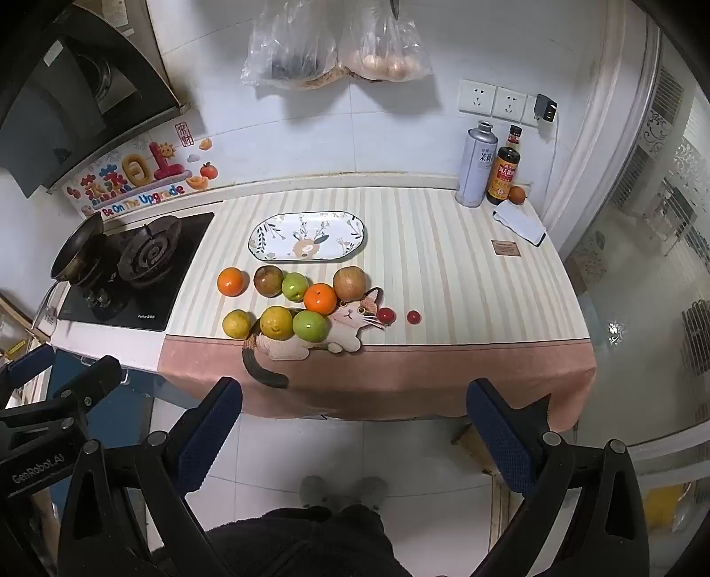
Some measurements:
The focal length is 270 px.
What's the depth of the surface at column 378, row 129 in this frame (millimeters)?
The depth is 597 millimeters.

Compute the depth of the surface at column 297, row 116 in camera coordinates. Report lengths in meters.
It's about 0.559 meters away.

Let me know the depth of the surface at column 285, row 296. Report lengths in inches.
Roughly 21.0 inches.

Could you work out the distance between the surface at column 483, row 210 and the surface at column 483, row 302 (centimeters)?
My estimate is 31.0 centimeters.

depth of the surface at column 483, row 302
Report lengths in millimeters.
The depth is 530 millimeters.

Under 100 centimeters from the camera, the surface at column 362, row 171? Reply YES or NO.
YES.

